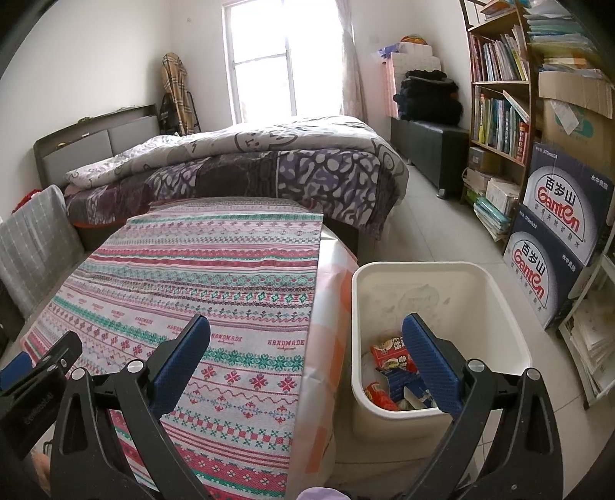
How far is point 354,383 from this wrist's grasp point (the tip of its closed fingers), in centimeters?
11.5

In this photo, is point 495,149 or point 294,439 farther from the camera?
point 495,149

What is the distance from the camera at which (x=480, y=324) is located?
0.286 metres

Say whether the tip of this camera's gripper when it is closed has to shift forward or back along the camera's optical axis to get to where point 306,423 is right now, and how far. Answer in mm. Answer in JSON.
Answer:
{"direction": "forward", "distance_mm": 39}

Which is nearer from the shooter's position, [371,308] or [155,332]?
[155,332]

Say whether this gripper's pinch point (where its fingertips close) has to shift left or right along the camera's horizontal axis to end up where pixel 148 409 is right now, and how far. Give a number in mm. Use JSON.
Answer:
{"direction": "left", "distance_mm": 45}

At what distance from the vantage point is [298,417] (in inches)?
6.73

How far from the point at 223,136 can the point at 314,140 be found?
0.320 metres

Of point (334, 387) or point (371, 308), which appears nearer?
point (334, 387)

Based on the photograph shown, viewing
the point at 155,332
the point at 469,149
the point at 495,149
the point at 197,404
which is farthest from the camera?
the point at 469,149

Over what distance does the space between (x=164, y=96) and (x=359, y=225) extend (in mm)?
2718

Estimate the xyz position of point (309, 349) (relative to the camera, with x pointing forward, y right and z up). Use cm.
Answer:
(23.2, 0.3, -10.1)

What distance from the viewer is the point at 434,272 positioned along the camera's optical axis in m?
0.327

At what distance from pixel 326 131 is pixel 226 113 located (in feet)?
7.800

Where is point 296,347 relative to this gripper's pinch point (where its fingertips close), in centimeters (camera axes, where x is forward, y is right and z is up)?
(10.6, -1.3, -6.3)

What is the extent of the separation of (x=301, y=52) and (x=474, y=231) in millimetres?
2485

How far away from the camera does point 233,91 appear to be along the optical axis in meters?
2.236

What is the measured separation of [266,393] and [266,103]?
2874 millimetres

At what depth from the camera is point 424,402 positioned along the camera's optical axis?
314mm

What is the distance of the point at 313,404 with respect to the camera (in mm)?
185

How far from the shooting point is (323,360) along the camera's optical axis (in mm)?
227

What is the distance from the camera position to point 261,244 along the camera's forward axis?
403 millimetres

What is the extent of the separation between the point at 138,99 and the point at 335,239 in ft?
8.817

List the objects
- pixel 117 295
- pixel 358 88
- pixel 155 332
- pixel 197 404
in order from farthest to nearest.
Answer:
pixel 358 88 > pixel 117 295 > pixel 155 332 > pixel 197 404

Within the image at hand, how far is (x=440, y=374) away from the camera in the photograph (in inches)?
2.61

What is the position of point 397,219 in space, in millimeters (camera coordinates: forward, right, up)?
(996, 398, 144)

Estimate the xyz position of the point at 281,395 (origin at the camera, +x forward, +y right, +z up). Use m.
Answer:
(0.189, -0.024, -0.132)
